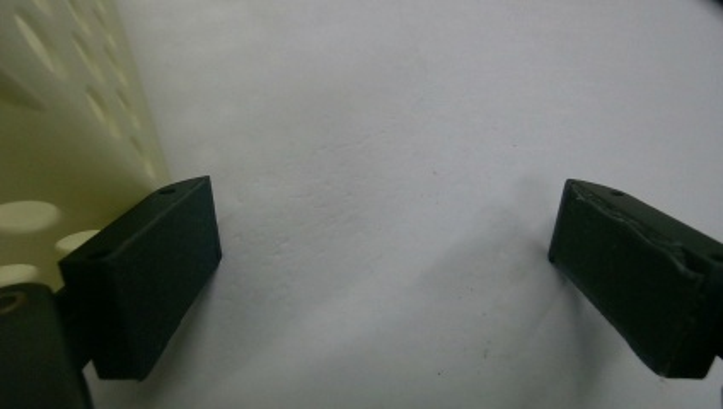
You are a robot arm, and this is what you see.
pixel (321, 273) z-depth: 9.5 cm
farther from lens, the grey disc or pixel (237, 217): not in this picture
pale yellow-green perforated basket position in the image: (52, 103)
